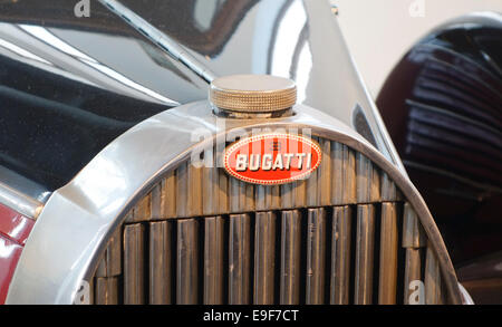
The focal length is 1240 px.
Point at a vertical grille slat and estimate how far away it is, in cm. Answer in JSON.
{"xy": [388, 255], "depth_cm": 113.5}
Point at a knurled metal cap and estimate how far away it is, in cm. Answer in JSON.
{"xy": [252, 93], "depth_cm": 106.9}
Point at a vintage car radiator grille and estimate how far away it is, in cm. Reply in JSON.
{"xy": [269, 242], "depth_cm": 108.7}
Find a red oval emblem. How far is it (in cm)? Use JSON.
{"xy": [272, 159], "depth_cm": 106.2}
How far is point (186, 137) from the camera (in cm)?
106.5
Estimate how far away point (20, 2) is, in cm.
128.4
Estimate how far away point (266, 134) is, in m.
1.056
